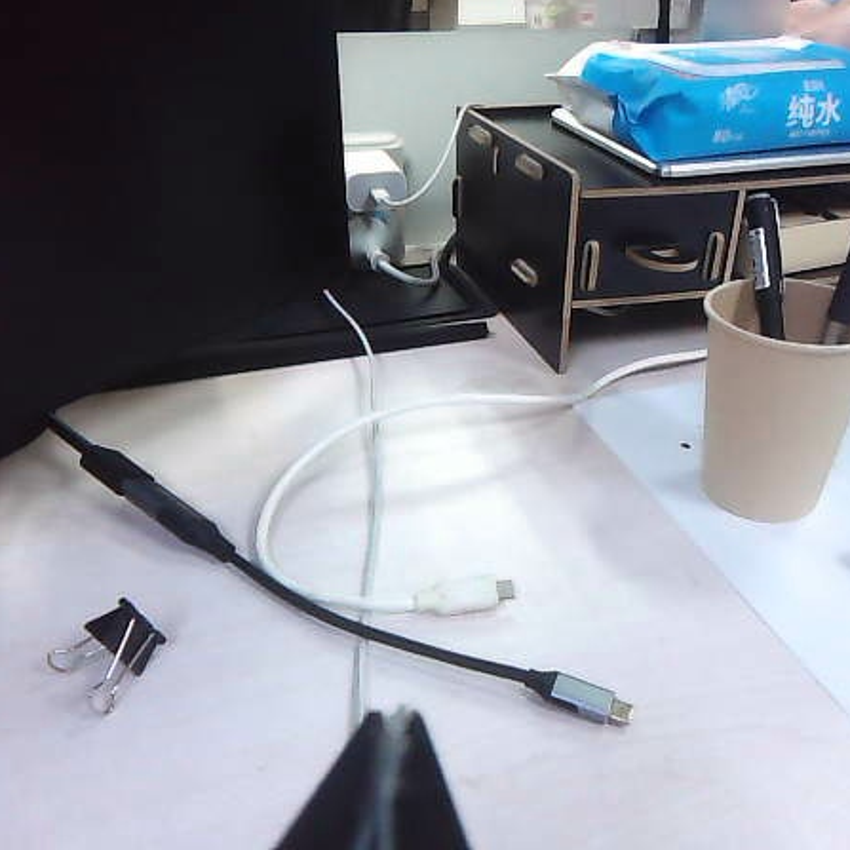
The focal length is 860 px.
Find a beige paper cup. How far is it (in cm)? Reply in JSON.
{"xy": [780, 394], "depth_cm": 35.5}
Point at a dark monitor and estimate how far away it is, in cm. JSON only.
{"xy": [99, 135], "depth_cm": 35.0}
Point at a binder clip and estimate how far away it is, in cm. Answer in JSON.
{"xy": [120, 632], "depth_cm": 29.8}
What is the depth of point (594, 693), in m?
0.294
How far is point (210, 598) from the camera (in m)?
0.342
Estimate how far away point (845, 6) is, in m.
0.630
